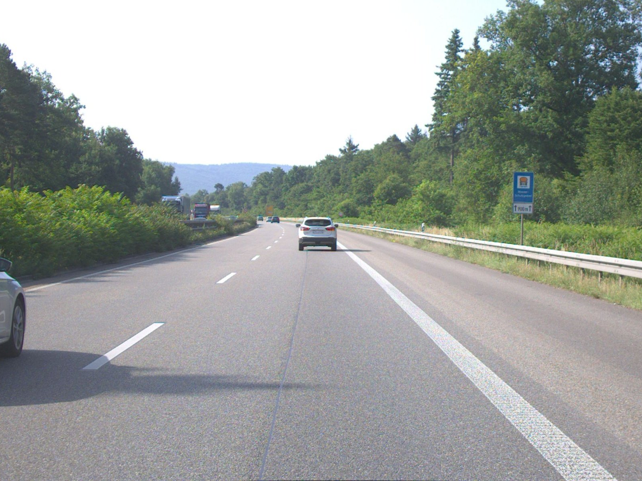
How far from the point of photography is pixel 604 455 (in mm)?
8858

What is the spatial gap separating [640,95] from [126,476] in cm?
7006

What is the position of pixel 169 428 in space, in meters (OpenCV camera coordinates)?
(-1.08, 1.33, 9.82)

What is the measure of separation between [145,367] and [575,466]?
6234 millimetres

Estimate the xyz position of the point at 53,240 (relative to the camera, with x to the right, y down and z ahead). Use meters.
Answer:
(-6.79, 0.00, 34.97)

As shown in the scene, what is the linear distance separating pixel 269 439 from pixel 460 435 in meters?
1.32

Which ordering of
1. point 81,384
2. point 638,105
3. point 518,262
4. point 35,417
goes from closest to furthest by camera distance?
1. point 35,417
2. point 81,384
3. point 518,262
4. point 638,105

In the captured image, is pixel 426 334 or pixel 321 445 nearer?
pixel 321 445

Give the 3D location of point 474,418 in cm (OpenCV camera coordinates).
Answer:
(116, 133, 1037)

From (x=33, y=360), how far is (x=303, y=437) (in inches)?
227

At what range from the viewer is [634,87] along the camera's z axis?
2955 inches

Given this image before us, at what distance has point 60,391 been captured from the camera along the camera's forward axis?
11.9m

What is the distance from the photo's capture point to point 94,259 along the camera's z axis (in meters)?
40.4

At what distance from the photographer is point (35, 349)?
1559 centimetres

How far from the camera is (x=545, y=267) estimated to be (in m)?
36.5

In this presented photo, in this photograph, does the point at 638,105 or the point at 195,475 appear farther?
the point at 638,105

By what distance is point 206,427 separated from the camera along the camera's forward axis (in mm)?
9948

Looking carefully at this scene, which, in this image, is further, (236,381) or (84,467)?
(236,381)

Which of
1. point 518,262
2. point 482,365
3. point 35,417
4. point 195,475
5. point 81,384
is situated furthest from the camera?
point 518,262

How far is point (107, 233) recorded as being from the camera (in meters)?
42.1

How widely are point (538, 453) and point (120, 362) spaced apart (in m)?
6.47

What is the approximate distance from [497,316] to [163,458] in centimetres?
1295

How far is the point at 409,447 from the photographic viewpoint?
9.01 meters
